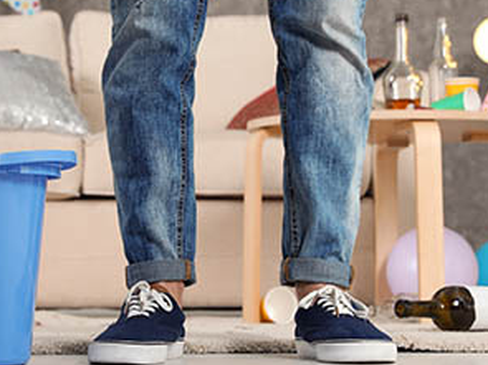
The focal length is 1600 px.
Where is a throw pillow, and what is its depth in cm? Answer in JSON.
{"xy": [272, 99], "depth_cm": 420.4}
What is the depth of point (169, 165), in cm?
247.3
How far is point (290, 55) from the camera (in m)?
2.49
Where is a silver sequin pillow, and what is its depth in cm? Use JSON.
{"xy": [10, 91], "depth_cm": 434.9}
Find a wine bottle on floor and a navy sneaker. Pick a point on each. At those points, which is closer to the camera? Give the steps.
Wine bottle on floor: at (477, 308), depth ≈ 287.7 cm
Navy sneaker: at (339, 329), depth ≈ 237.1 cm
Depths: 237.1 < 287.7
Closer: navy sneaker
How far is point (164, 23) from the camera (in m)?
2.47
